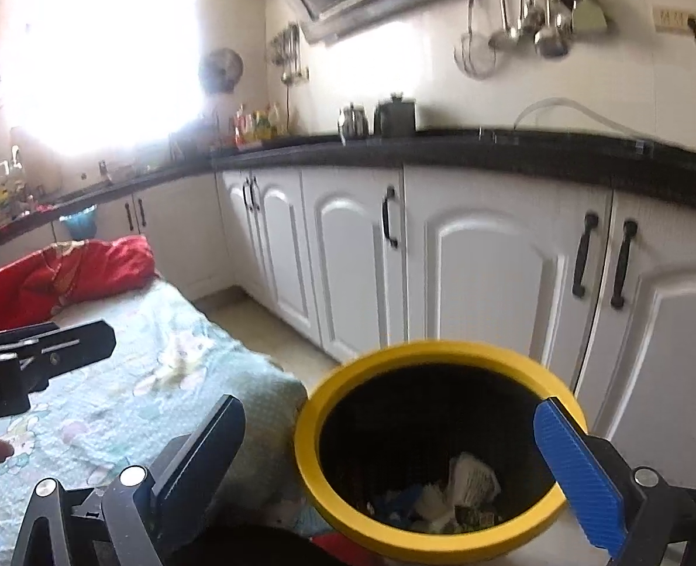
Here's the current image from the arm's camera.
Operator: Please report the distance between the lens and the spot at pixel (495, 156). Report lengths in centimeters.
Robot: 47.6 cm
Operator: Where along the depth axis is the spot at pixel (188, 224), counting from the camera? Report lengths in centimeters.
Robot: 157.2 cm
Operator: How far does the camera sit from the spot at pixel (250, 333)? Report lengths in centimeters.
Robot: 150.9 cm
Operator: How far does the camera sit from the spot at pixel (330, 36)? Report lengths in centimeters.
Robot: 146.3 cm
Operator: Which is the more faraway one, the spot at pixel (279, 186) or the spot at pixel (529, 417)?
Robot: the spot at pixel (279, 186)
Operator: distance the spot at pixel (323, 154) and the spot at pixel (330, 36)
Report lengths in centimeters.
Robot: 111.5 cm
Operator: Give me the depth of the spot at pixel (323, 154). Report lengths in centimeters.
Robot: 81.3 cm
Operator: dist the spot at pixel (188, 224) to the spot at pixel (529, 417)? Report lengths in centimeters.
Robot: 162.0 cm
